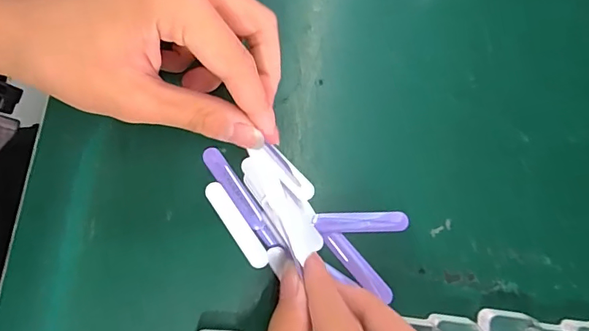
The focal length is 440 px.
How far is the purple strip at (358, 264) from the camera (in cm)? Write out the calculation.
Opposite edges: (330, 235), (389, 305)
True size: about 4.8 cm
Apparent size = sqrt((389 - 330)^2 + (305 - 235)^2) = 92 px
Depth = focal length * true size / apparent size = 440 * 4.8 / 92 = 23.0 cm
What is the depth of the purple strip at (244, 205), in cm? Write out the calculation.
Opposite edges: (206, 150), (277, 247)
True size: about 6.5 cm
Apparent size = sqrt((277 - 206)^2 + (247 - 150)^2) = 120 px
Depth = focal length * true size / apparent size = 440 * 6.5 / 120 = 23.8 cm
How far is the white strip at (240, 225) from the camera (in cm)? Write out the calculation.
Opposite edges: (209, 183), (265, 267)
True size: about 5.4 cm
Apparent size = sqrt((265 - 209)^2 + (267 - 183)^2) = 101 px
Depth = focal length * true size / apparent size = 440 * 5.4 / 101 = 23.5 cm
